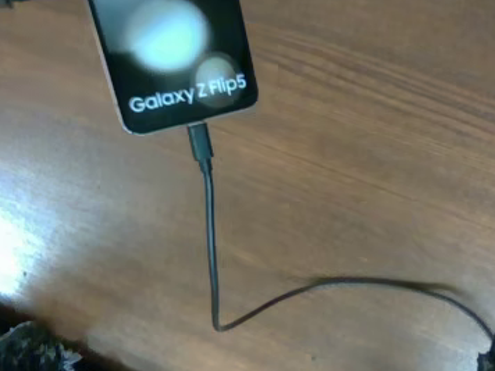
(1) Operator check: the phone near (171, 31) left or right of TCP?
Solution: left
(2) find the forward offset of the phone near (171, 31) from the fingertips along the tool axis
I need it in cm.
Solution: 14.9
